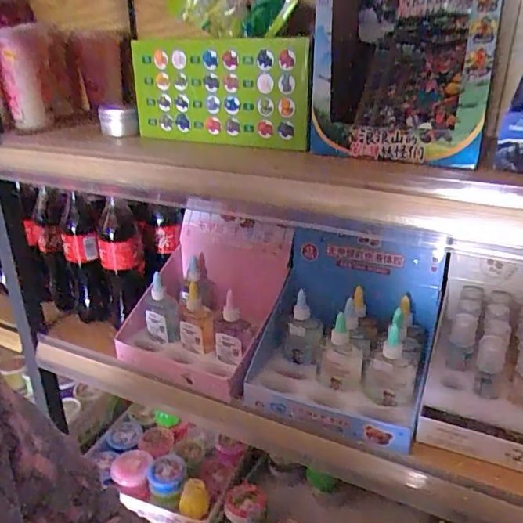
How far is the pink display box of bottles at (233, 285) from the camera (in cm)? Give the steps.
Edge pixels: (234, 215), (168, 383)
True size ≈ 24.7 cm
Size in pixels = √((234 − 168)² + (383 − 215)²) = 180 px
Focal length ≈ 490 px
Depth = focal length × true size / size in pixels = 490 × 24.7 / 180 = 67.2 cm
